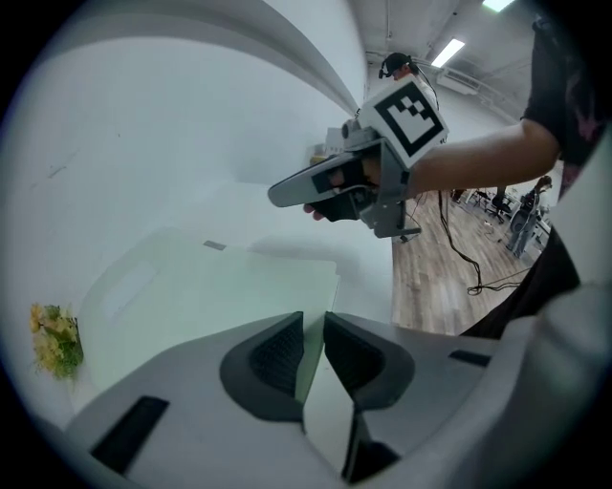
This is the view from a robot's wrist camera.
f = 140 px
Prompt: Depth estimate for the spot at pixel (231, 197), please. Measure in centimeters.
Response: 44.2 centimeters

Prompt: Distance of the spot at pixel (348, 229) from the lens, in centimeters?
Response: 32.2 centimeters

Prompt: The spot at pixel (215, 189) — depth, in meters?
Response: 0.481 meters

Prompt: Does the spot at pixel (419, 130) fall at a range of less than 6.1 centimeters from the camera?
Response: No

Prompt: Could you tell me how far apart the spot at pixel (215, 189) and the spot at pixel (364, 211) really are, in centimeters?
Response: 55.8 centimeters

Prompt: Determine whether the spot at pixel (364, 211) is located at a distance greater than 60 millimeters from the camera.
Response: Yes

